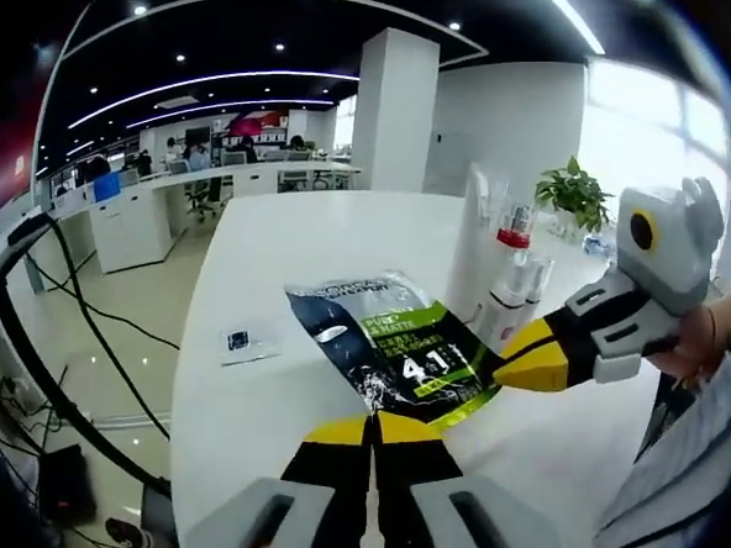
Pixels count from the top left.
### How far is the spot at pixel <241, 240> from where the picture was taken? Round it.
50 cm

### camera to the white table seen at <317, 236> distance pls
Round it.
54 cm

### I want to know how far the spot at pixel <369, 136> is from the camera. Round it.
254 cm

### Judging by depth only, is the spot at pixel <521, 100> nearer to the viewer than the spot at pixel <292, 453>? True or false?
false

### Work out whether the spot at pixel <417, 95> or the spot at pixel <474, 415> is the more distant one.
the spot at pixel <417, 95>

### the depth at the spot at pixel <478, 305>? Round it.
23 cm

### If you measured straight from the white table seen at <317, 236> to the spot at pixel <417, 95> with a ruler, what would you get? Round it.
267 cm

